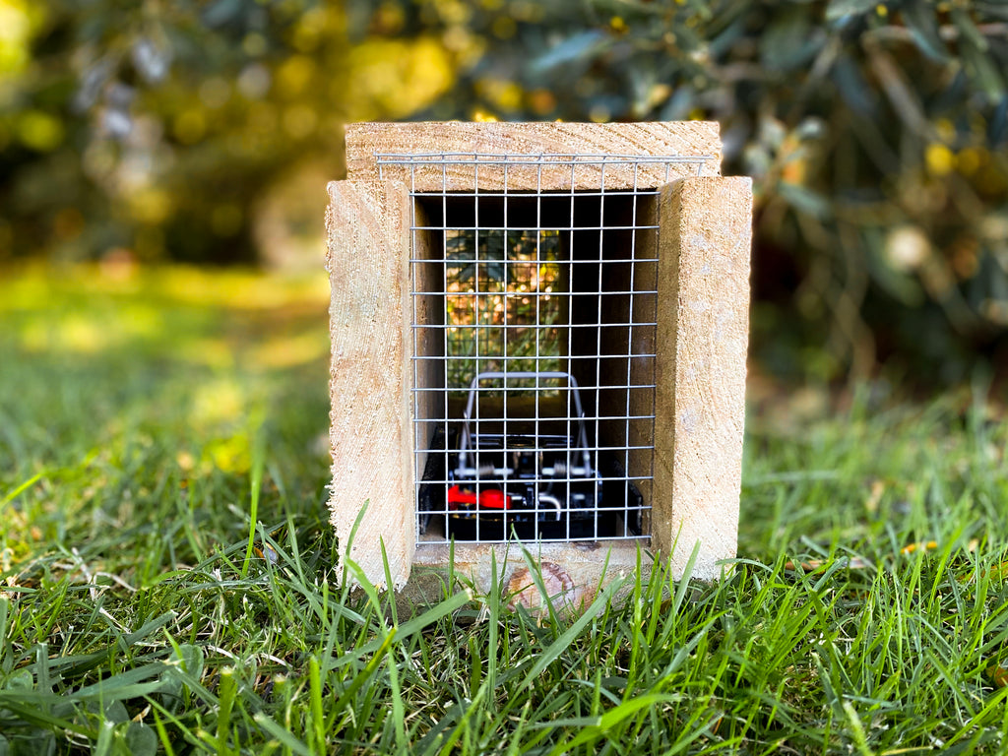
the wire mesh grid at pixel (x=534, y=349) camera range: 466 mm.
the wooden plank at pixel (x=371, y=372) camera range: 375 mm.
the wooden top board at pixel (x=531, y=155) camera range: 391 mm.
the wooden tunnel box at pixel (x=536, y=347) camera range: 413 mm.
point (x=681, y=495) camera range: 389 mm.
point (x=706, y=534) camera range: 393 mm.
